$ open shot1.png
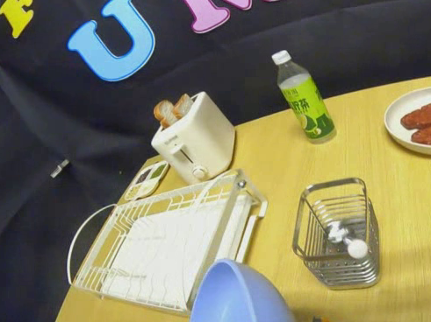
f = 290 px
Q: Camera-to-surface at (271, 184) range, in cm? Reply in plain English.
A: That's 50.6 cm.
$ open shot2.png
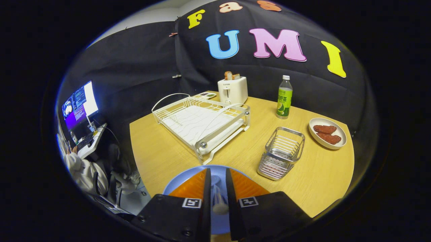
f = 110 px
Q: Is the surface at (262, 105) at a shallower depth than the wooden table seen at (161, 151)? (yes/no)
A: no
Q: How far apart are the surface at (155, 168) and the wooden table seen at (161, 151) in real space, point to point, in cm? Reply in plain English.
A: 8.5 cm
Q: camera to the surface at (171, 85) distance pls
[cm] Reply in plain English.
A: 94.0 cm.
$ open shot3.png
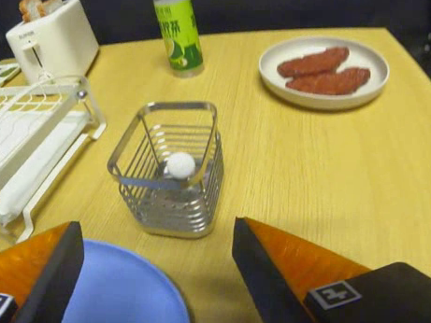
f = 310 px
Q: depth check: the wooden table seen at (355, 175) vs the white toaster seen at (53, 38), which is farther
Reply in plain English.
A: That would be the white toaster.
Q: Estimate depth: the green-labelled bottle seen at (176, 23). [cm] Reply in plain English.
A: 40.7 cm.
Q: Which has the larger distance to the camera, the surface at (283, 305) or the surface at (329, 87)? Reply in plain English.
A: The surface at (329, 87) is the farther one.
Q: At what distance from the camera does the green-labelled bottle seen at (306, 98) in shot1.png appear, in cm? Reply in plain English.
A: Looks like 46.1 cm.
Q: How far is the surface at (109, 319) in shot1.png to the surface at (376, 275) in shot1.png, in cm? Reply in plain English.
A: Somewhere around 51.5 cm.
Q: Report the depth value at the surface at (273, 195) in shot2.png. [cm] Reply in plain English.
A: Looks like 6.1 cm.
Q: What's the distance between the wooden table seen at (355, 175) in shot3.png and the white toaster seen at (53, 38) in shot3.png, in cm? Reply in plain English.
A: Approximately 50.0 cm.
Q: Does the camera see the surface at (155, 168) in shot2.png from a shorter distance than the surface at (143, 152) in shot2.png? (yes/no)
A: yes
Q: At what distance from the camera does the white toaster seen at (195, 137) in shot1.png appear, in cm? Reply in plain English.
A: 56.7 cm, roughly.
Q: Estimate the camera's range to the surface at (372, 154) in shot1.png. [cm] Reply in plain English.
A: Close to 41.1 cm.
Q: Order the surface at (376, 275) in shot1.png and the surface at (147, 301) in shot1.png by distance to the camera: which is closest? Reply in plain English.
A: Pretty sure it's the surface at (376, 275) in shot1.png.
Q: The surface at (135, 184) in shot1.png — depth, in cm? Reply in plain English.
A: Roughly 85.7 cm from the viewpoint.
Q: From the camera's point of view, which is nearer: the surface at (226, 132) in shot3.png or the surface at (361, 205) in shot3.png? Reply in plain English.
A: The surface at (361, 205) in shot3.png is in front.
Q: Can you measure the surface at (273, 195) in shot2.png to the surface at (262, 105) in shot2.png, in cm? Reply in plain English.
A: They're about 55.2 cm apart.
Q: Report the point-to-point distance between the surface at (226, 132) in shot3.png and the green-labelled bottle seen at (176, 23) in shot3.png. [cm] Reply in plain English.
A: Around 21.0 cm.
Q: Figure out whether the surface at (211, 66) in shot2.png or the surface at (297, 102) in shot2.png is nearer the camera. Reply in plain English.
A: Going with the surface at (297, 102) in shot2.png.
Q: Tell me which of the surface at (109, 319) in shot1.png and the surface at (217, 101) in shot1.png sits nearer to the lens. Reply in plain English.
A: That would be the surface at (109, 319) in shot1.png.
